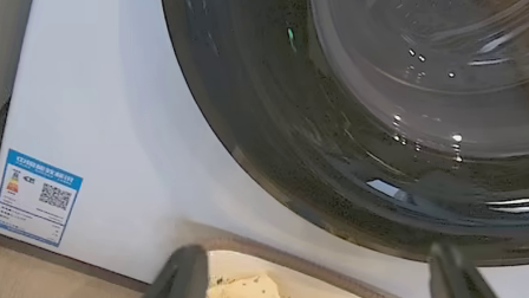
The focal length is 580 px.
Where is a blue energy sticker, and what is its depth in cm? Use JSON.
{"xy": [41, 187], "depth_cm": 54.8}
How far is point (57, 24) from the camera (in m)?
0.433
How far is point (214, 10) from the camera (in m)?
0.389
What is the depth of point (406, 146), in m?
0.467
